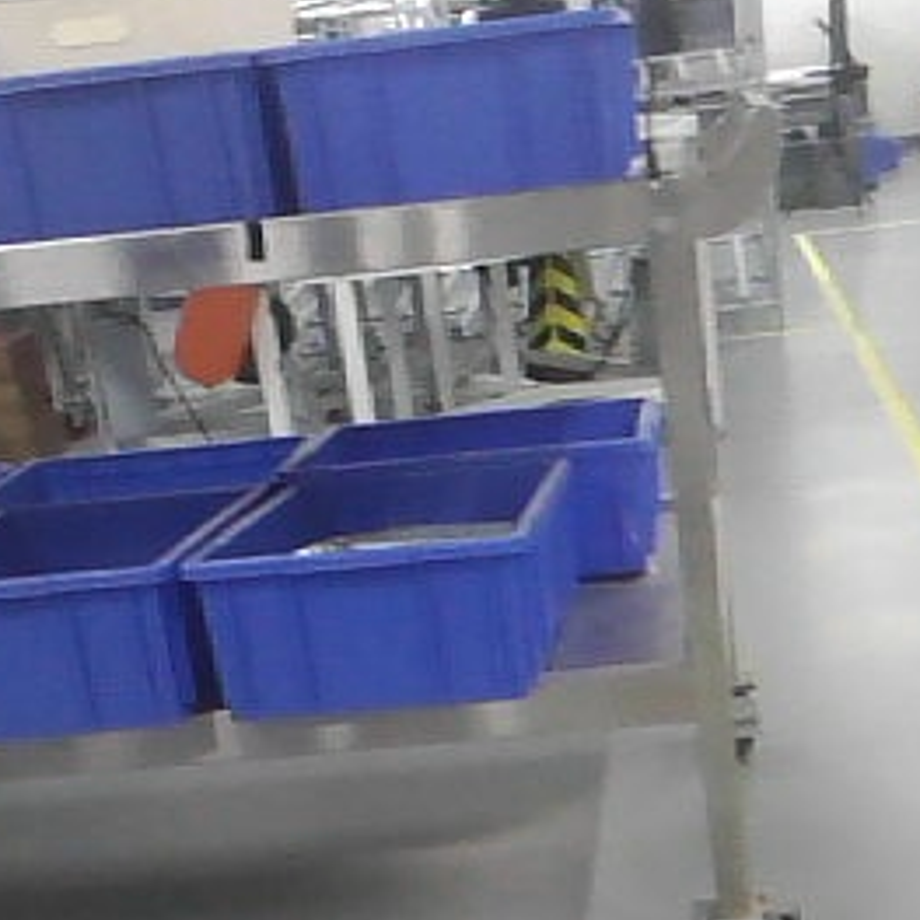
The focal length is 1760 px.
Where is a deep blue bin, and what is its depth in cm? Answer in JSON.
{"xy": [106, 152], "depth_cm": 171.7}
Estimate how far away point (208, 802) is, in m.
2.66
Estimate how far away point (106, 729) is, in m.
1.81
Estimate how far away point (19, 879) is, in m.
2.48
